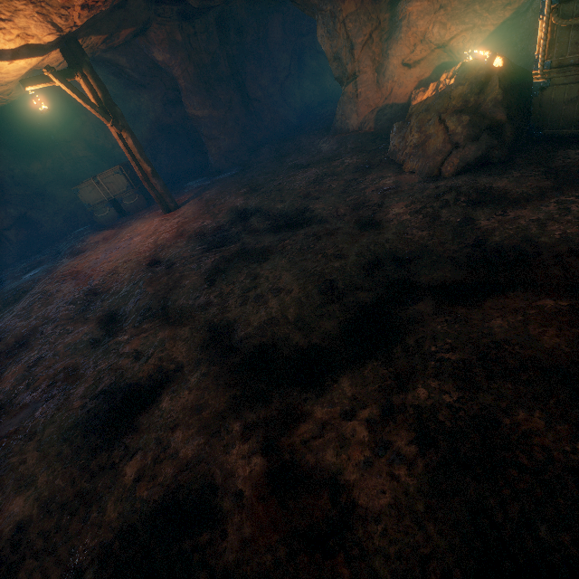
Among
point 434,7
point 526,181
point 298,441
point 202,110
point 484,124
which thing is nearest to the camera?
point 298,441

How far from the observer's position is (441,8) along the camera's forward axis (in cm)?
662

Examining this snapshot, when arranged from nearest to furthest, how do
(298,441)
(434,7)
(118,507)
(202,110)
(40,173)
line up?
(298,441) < (118,507) < (434,7) < (202,110) < (40,173)

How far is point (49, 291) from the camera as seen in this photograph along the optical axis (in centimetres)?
715

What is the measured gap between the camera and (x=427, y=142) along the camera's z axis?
5.22m

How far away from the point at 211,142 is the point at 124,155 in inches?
223

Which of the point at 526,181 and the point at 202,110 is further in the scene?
the point at 202,110

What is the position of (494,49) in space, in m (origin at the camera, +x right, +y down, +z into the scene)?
(4.51, -5.29, 6.37)

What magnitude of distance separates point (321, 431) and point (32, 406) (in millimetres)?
4057

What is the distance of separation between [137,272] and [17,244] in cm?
1106

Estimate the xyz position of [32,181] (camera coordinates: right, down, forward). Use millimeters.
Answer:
(-12259, -5149, 13789)

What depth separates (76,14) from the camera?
6.29m

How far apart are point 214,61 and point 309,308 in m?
12.4

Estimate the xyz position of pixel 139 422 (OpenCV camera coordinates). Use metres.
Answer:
(-1.52, 1.35, 2.94)

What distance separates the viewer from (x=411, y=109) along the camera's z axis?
6562 mm

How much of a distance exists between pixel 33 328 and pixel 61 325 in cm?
85

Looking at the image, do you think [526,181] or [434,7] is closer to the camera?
[526,181]

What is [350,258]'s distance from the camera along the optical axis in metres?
3.84

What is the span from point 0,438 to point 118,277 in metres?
3.74

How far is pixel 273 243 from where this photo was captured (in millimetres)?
5125

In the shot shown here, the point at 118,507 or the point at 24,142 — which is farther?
the point at 24,142

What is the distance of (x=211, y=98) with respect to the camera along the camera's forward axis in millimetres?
11289

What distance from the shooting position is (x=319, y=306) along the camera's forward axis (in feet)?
10.7
